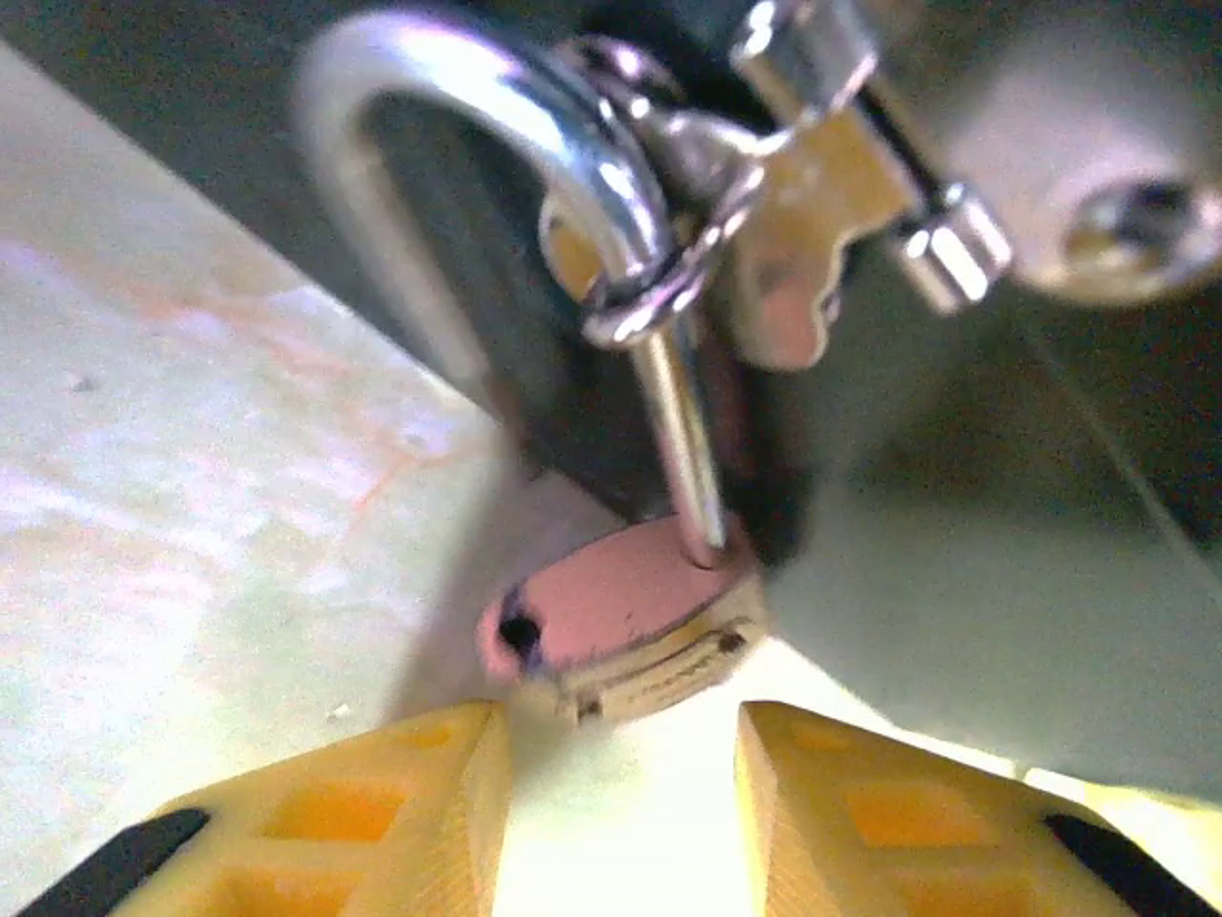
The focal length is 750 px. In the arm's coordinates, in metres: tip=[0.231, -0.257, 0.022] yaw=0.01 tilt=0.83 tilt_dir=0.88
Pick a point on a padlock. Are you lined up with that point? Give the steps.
Padlock: at (615, 621)
Spot straight below the gripper: (619, 692)
Offset right in the image ≈ -0.008 m
Offset up in the image ≈ 0.011 m
Image right, in the arm's axes = (cos(yaw), sin(yaw)) = (cos(0.01), sin(0.01)) = (1.000, 0.010)
Image up, in the arm's axes = (-sin(yaw), cos(yaw)) = (-0.010, 1.000)
Move = offset right × image right + offset up × image up = -0.008 × (1.000, 0.010) + 0.011 × (-0.010, 1.000) = (-0.008, 0.011) m
Target = tip + move = (0.231, -0.257) + (-0.008, 0.011) = (0.223, -0.246) m
Distance to move = √((-0.008)² + 0.011²) = 0.014 m
Lined up (within 0.02 m)? 0.014 < 0.02, so yes
